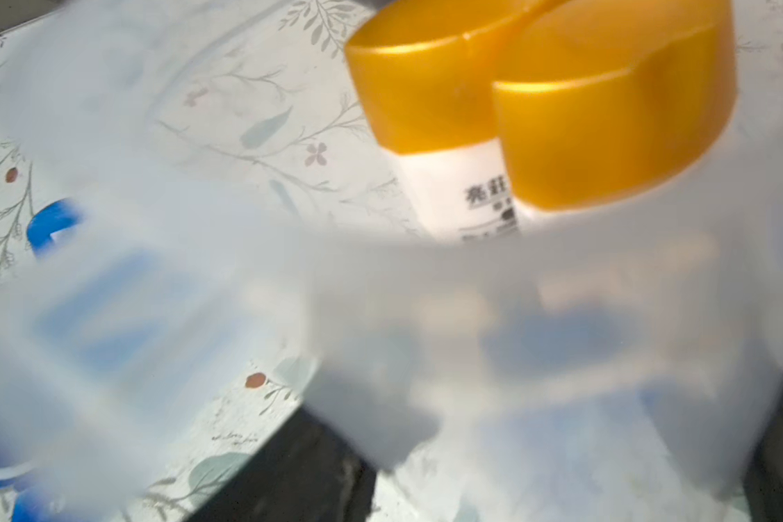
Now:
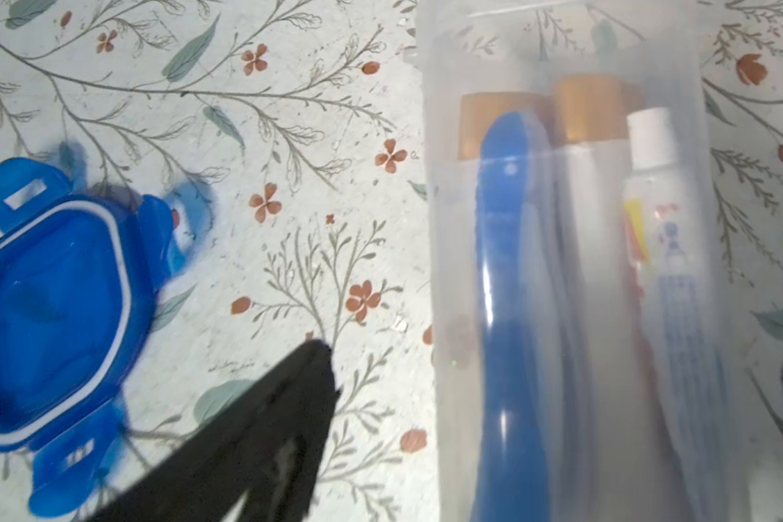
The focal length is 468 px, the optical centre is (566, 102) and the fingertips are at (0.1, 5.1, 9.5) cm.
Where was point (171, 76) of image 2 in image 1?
[244, 144]
